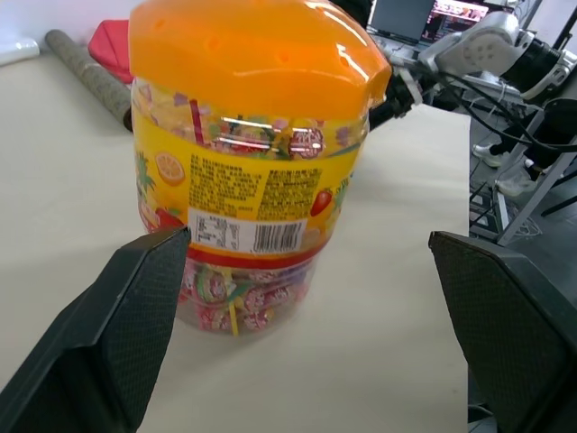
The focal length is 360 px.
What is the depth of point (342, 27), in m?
0.14
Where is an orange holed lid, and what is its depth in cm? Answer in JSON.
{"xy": [281, 58], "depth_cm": 13.1}
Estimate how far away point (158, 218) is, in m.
0.18
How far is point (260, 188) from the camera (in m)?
0.16
